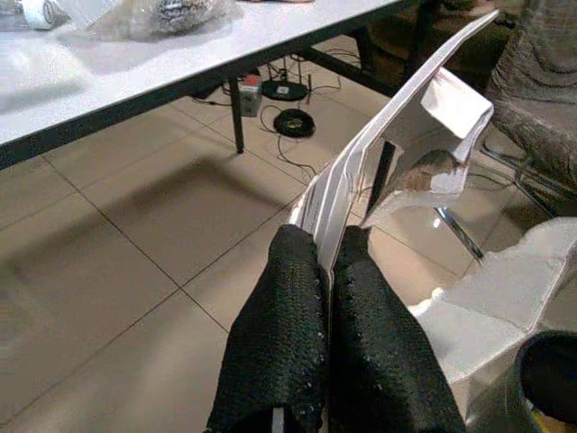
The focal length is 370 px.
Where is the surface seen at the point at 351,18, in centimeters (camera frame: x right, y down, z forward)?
(7.1, -21.2, 39.8)

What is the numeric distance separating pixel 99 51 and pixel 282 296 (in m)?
0.33

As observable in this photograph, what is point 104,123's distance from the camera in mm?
265

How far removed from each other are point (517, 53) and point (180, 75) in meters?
0.82

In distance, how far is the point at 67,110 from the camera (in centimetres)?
25.0

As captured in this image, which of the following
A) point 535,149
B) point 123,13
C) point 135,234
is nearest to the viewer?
point 123,13

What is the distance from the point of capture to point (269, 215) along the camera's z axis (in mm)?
1082

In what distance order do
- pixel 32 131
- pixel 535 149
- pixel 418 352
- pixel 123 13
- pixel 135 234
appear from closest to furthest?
pixel 418 352
pixel 32 131
pixel 123 13
pixel 535 149
pixel 135 234

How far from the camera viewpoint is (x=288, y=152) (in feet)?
4.25

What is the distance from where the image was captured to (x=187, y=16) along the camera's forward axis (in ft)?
1.10

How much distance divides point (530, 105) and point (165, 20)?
844 mm

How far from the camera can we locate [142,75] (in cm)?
28.6

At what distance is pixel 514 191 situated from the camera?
1.21 metres

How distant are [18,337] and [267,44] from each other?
2.947 ft

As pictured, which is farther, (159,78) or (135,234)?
(135,234)

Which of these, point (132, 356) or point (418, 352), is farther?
point (132, 356)

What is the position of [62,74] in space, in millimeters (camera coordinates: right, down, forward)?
(-172, -106, 281)

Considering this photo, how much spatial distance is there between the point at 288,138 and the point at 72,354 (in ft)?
3.06

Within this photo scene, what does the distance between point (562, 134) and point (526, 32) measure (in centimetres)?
23.3

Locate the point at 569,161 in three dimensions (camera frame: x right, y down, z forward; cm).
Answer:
(56.4, -10.2, 72.6)

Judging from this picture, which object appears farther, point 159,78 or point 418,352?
point 159,78

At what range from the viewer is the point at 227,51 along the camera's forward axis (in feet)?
1.05

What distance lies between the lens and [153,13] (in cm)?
31.9
